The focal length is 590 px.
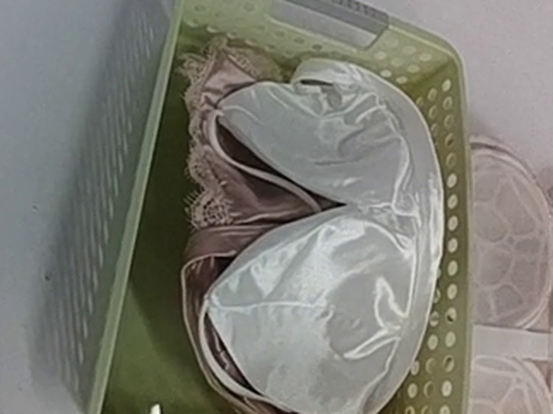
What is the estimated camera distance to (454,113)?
39.2cm

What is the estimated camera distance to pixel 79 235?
33.3 centimetres

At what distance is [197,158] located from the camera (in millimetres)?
317

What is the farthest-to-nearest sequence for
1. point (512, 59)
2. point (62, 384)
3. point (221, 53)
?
point (512, 59), point (221, 53), point (62, 384)

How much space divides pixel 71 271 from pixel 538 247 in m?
0.375

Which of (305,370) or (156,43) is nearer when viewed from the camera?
(305,370)

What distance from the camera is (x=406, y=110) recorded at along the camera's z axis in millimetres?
386

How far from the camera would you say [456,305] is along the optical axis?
0.351 m

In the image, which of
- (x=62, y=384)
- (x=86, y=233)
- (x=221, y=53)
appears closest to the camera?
(x=62, y=384)

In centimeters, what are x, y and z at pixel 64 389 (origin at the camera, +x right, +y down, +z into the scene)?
(-11.5, 10.5, 30.3)

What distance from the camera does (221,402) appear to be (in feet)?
1.099

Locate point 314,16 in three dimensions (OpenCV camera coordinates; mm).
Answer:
(27, -125, 376)

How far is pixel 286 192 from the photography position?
33.5 cm

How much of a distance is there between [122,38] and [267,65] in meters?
0.104

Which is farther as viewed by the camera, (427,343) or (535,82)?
(535,82)

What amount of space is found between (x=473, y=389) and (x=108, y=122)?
0.330 m

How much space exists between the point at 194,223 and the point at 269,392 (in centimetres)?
10.1

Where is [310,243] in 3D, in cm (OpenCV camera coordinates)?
(1.8, 1.9, 30.9)

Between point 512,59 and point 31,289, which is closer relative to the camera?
point 31,289

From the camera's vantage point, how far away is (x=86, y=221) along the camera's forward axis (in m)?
0.338

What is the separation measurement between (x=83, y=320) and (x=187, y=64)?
0.166 m

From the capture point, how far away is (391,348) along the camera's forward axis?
1.142ft

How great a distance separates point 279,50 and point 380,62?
0.243 feet
